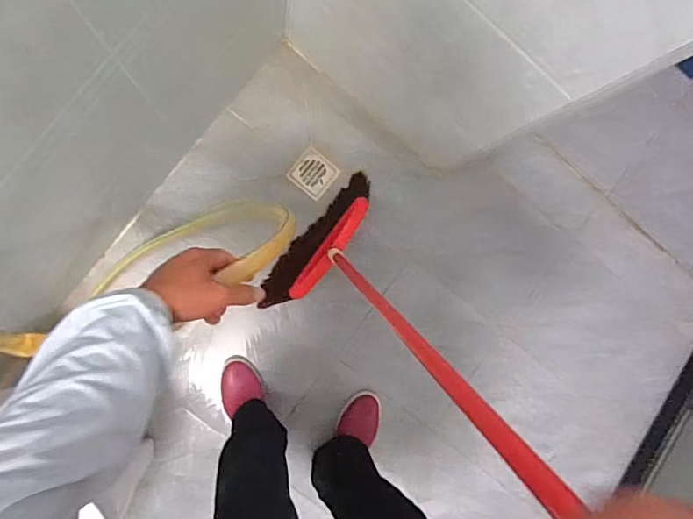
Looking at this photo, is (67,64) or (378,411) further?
(378,411)

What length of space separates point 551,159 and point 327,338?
0.717 m

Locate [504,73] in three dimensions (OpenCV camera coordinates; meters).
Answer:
(0.228, -0.269, 0.742)

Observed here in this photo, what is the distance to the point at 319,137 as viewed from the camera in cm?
121.9

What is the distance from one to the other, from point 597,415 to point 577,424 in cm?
6.3

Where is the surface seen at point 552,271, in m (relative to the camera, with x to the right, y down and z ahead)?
(0.534, 0.031, 1.334)

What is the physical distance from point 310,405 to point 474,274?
514 millimetres

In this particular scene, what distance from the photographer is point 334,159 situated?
48.58 inches

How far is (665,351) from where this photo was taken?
1.380 meters

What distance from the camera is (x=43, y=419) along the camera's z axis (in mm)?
333

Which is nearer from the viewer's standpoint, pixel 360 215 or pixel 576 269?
pixel 360 215

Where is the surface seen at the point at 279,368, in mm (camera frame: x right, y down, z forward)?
(-158, 258, 1214)

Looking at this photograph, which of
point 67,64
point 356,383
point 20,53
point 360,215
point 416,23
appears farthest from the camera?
point 356,383

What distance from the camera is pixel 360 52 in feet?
3.318

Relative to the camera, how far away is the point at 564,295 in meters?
1.347

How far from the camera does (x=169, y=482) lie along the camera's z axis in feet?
3.802

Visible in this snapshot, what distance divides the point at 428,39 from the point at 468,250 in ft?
1.940

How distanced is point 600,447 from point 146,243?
1.247 metres

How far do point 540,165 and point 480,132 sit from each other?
421 millimetres

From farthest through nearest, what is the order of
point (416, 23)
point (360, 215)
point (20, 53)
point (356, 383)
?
1. point (356, 383)
2. point (360, 215)
3. point (416, 23)
4. point (20, 53)

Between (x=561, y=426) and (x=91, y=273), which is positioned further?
(x=561, y=426)

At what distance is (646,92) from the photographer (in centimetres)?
129.8

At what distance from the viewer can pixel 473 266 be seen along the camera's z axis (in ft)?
4.232
